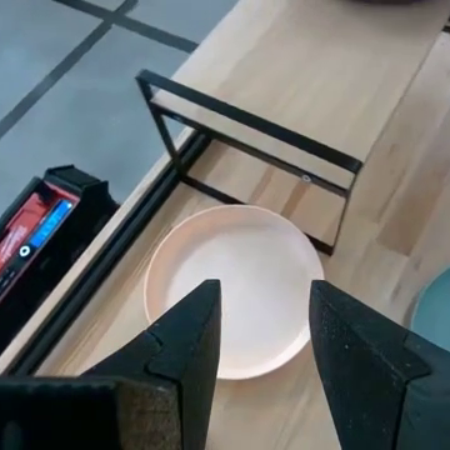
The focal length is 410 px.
Which way should the end effector shift to line up with the pale pink plate at (231,294), left or right? Answer: left
How far in front of the tool tip does the pale pink plate at (231,294) sit along the tool axis, ignoring sideways offset? Answer: Close to 28.7 centimetres.
